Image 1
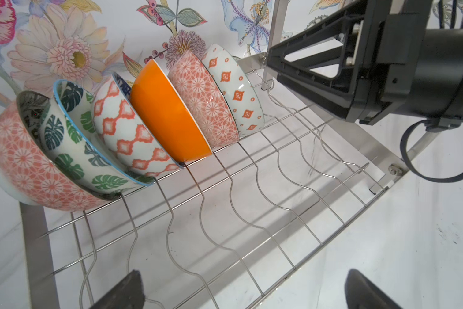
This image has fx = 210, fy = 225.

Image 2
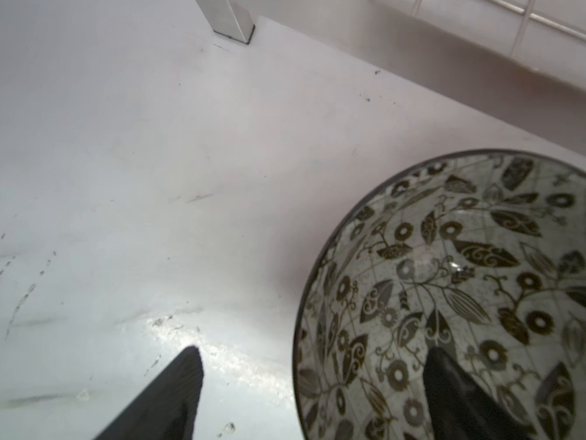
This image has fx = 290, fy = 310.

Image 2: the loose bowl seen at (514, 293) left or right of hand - right
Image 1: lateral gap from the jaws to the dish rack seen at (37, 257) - left: 0.175 m
